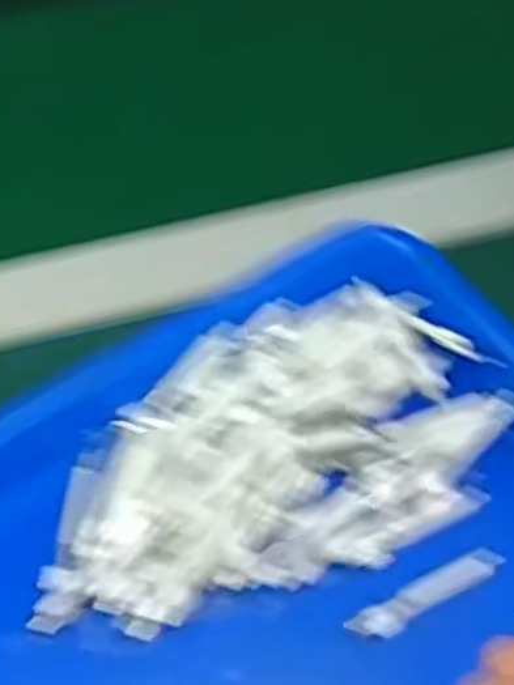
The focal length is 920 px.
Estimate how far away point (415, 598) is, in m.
0.321
